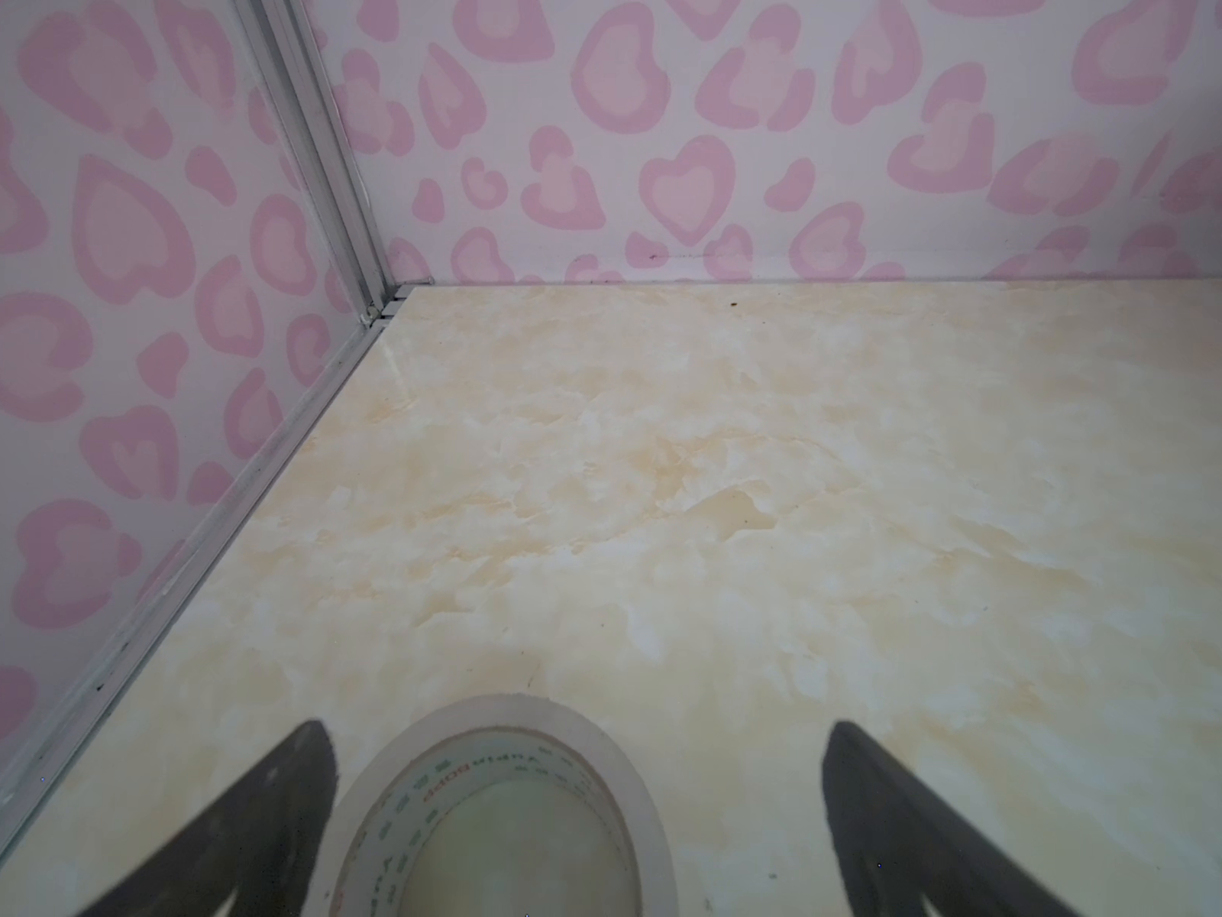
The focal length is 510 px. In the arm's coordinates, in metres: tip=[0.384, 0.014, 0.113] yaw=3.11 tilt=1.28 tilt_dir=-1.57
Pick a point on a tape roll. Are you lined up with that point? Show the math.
Tape roll: pixel (496, 737)
Where the gripper would land, going straight down: (594, 877)
Error right in the image ≈ -0.028 m
Error up in the image ≈ 0.027 m
Image right, in the arm's axes = (cos(yaw), sin(yaw)) = (cos(3.11), sin(3.11)) = (-1.000, 0.032)
Image up, in the arm's axes = (-sin(yaw), cos(yaw)) = (-0.032, -1.000)
Move = error right × image right + error up × image up = -0.028 × (-1.000, 0.032) + 0.027 × (-0.032, -1.000) = (0.027, -0.028) m
New position = tip + move = (0.384, 0.014) + (0.027, -0.028) = (0.411, -0.014) m
Length of the move = √(0.027² + (-0.028)²) = 0.039 m
Lined up (within 0.02 m)? 0.039 ≥ 0.02, so no
